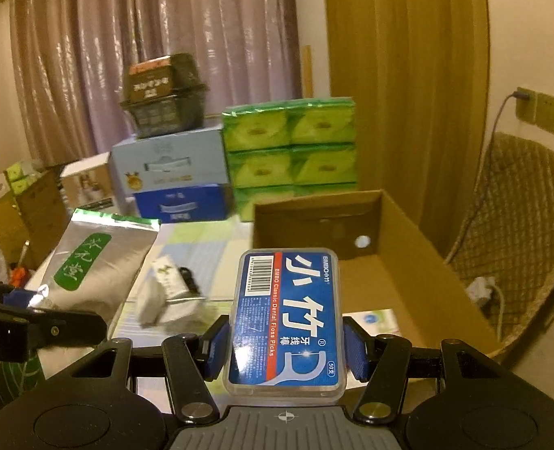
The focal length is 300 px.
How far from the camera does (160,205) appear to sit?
0.69 metres

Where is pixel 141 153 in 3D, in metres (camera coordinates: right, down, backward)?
(-0.306, -0.165, -0.629)

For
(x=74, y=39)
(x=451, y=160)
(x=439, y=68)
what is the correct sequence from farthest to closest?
(x=74, y=39) > (x=451, y=160) > (x=439, y=68)

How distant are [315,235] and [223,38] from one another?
1.35 meters

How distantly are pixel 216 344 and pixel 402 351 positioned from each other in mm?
67

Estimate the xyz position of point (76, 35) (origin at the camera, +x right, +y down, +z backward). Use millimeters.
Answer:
(-1162, -1129, -1213)

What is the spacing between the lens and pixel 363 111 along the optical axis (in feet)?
2.49

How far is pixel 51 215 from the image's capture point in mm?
1241

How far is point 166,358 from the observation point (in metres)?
0.08

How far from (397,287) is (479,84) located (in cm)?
71.7

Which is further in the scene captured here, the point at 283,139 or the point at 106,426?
the point at 283,139

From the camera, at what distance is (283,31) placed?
130.3 centimetres

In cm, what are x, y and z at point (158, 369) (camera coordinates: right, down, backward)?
(-3.7, 4.4, -8.2)

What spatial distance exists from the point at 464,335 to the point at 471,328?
0.02 m

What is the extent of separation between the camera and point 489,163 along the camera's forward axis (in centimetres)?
68.6

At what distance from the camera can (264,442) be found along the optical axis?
0.04m

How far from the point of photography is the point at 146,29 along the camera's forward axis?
4.143 feet

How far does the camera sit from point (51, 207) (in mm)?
1246

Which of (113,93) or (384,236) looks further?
(113,93)

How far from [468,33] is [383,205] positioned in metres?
0.67

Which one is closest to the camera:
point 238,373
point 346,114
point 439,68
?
point 238,373

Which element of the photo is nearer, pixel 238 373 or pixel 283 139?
pixel 238 373

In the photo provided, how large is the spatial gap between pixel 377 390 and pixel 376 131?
32.48 inches
